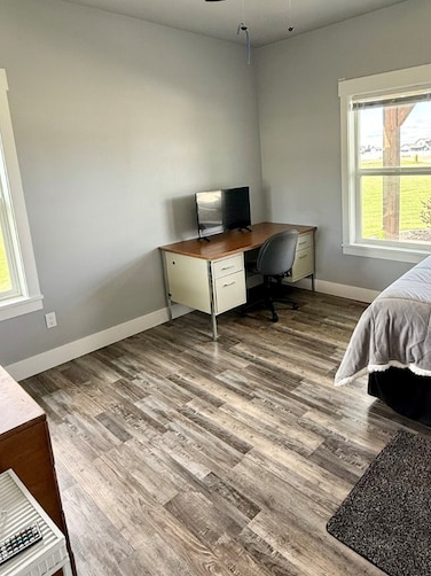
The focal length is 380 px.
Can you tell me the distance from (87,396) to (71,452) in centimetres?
51

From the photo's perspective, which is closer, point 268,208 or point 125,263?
point 125,263

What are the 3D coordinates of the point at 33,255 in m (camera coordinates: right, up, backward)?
(-1.28, 0.27, -2.93)

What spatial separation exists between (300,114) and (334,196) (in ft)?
3.09

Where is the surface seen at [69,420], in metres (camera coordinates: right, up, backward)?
(-0.85, -0.76, -2.57)

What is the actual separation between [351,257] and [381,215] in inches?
20.6

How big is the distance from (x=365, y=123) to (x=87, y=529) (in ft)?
11.6

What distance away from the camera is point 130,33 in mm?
2994

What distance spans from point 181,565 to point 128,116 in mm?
2982

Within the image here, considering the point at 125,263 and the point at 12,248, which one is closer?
the point at 12,248

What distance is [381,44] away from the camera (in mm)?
2885

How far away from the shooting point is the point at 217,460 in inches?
82.5

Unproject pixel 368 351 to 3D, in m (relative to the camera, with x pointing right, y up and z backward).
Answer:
(0.87, -0.34, -2.12)

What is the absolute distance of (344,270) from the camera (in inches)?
151

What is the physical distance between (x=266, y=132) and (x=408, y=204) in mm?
1781

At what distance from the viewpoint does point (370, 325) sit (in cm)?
209

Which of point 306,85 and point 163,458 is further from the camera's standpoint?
point 306,85

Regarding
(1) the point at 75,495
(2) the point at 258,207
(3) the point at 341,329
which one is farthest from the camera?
(2) the point at 258,207

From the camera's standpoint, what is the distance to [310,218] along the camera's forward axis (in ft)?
13.1

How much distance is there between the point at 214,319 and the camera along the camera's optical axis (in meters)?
3.31

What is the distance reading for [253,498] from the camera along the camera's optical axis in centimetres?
185

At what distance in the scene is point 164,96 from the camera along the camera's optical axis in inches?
131

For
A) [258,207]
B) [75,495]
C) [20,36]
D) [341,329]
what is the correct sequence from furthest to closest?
[258,207] > [341,329] > [20,36] > [75,495]
